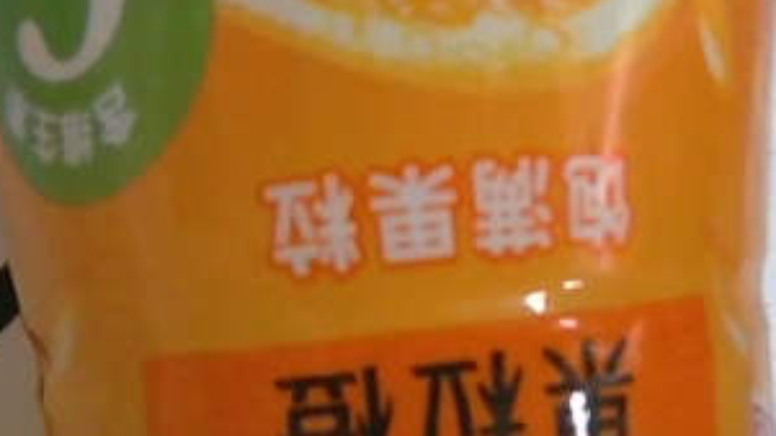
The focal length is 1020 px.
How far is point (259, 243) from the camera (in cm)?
5.3
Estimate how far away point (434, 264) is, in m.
0.053
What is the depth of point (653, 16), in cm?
5.7
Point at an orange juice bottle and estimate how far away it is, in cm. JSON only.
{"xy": [362, 3], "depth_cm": 5.2}
